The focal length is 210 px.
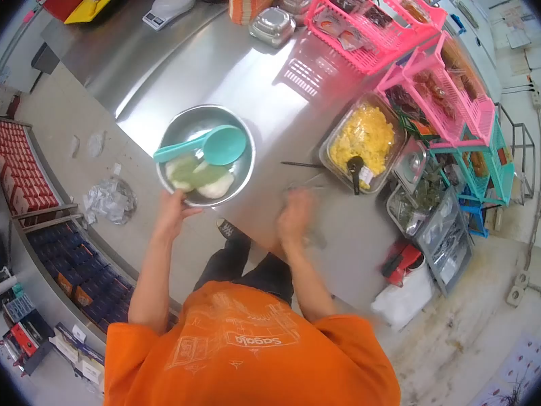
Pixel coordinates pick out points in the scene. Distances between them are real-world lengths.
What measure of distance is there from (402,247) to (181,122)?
2.697 feet

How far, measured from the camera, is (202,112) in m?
0.43

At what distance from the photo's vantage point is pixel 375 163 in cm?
55.3

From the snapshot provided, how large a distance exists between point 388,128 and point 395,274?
1.682 feet

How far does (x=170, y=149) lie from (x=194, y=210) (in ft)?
0.46

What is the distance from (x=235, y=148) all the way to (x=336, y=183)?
333 mm

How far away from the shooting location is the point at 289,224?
0.53 meters

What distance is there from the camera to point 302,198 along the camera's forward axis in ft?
1.78

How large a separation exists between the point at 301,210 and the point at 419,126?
0.48m

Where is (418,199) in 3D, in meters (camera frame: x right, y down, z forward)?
(0.529, -0.011, 0.603)

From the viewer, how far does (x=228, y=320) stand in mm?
303

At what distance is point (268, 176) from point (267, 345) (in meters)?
1.32

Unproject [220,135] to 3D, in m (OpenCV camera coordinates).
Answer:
(-0.101, -0.134, 0.393)

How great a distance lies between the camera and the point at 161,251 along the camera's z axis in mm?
344

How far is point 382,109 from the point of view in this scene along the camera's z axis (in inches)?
21.31

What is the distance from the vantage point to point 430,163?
22.31 inches

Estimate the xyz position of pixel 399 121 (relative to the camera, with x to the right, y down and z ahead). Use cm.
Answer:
(41.4, -26.3, 53.5)

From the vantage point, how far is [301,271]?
472 mm
